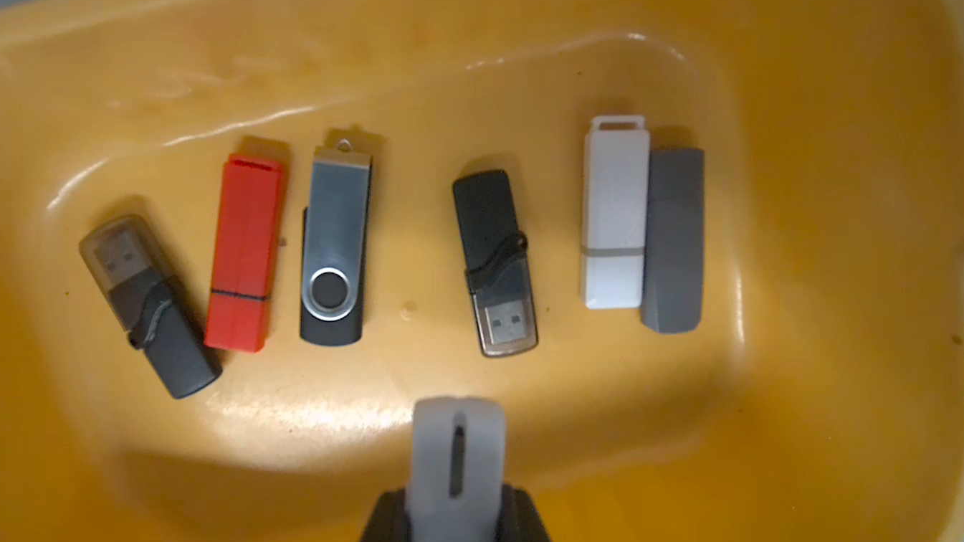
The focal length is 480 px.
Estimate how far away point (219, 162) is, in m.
0.147
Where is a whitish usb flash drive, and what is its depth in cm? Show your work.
Pixel: (456, 452)
Opposite edges: (408, 531), (498, 535)
Size in pixels = sqrt((498 - 408)^2 + (535 - 531)^2) = 90 px
True size: about 1.4 cm
Depth = focal length * true size / size in pixels = 480 * 1.4 / 90 = 7.5 cm
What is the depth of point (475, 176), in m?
0.146
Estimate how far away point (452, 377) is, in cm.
16.2
